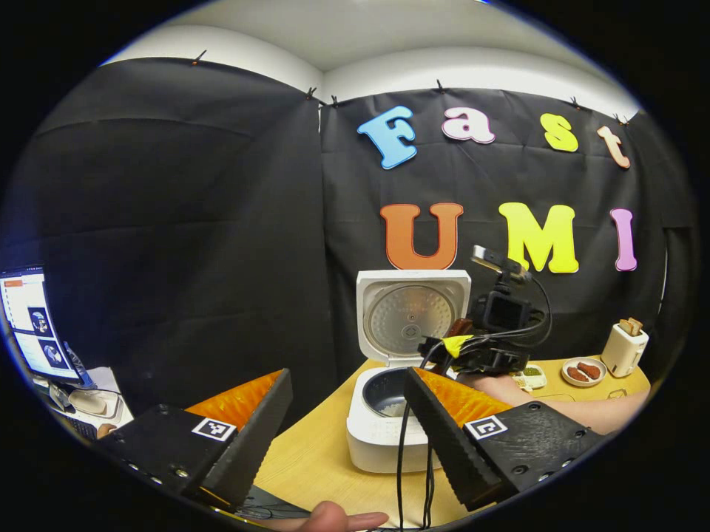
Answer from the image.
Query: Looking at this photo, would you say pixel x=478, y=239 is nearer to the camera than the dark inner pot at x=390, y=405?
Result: no
